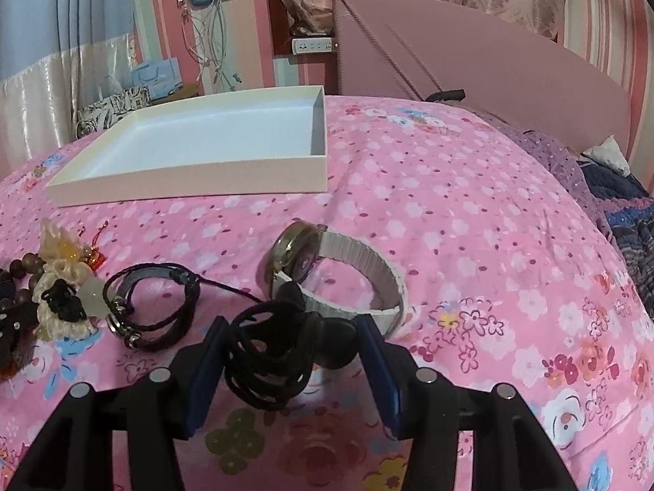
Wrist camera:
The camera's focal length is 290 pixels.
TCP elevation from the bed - 15 millimetres
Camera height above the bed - 131 millimetres
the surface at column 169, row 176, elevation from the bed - 24 millimetres
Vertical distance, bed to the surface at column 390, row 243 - 0 millimetres
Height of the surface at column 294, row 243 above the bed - 29 millimetres
